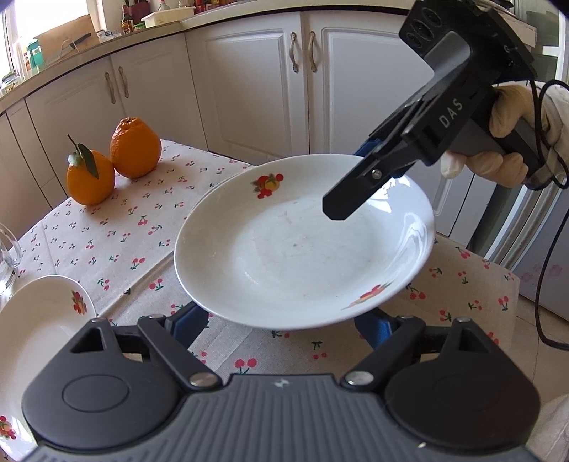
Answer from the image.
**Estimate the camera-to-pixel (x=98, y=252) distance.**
approximately 9.7 inches

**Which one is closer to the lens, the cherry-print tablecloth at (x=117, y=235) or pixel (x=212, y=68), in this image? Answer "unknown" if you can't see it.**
the cherry-print tablecloth at (x=117, y=235)

